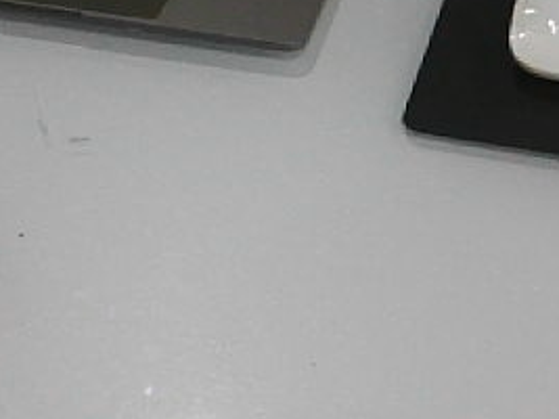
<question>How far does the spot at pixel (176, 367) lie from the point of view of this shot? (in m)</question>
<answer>It's about 0.418m away.</answer>
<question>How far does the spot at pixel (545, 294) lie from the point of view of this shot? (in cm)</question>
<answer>Depth: 44.0cm.</answer>
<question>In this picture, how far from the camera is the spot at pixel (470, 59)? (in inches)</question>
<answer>Somewhere near 22.0in.</answer>
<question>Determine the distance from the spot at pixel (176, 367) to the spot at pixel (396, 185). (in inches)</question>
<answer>5.7in</answer>
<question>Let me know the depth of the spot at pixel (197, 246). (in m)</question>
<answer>Around 0.468m.</answer>
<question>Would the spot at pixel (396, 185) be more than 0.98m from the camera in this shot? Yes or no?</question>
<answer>No</answer>
